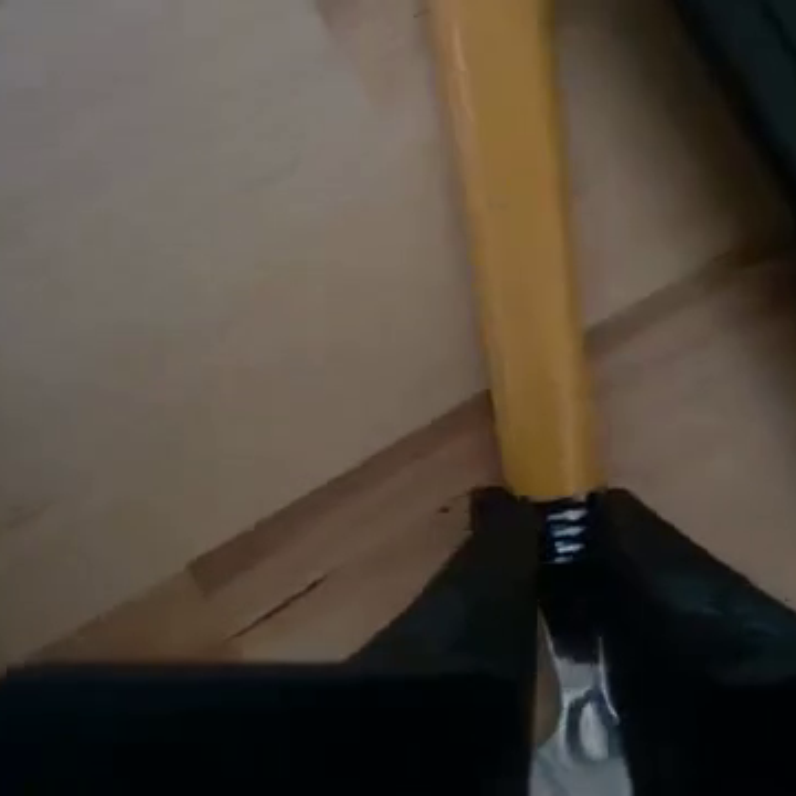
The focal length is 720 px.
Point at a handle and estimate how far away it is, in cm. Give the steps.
Location: (542, 317)
Edges: (471, 252), (568, 242)
Span in the image = √((568 − 471)² + (252 − 242)²) = 98 px
True span ≈ 1.4 cm
Distance from the camera = focal length × true span / span in the image = 720 × 1.4 / 98 = 10.3 cm
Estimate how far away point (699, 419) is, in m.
0.109
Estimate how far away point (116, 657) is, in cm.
11.0
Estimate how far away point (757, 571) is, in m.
0.109
